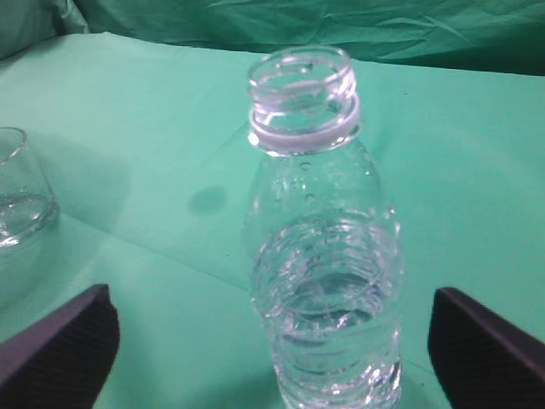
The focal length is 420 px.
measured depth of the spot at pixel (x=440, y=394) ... 0.21 metres
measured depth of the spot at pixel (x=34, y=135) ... 0.52 metres
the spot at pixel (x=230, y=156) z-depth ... 0.41 metres
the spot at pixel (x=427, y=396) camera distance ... 0.21 metres
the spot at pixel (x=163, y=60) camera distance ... 0.64 metres
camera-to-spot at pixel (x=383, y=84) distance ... 0.47 metres
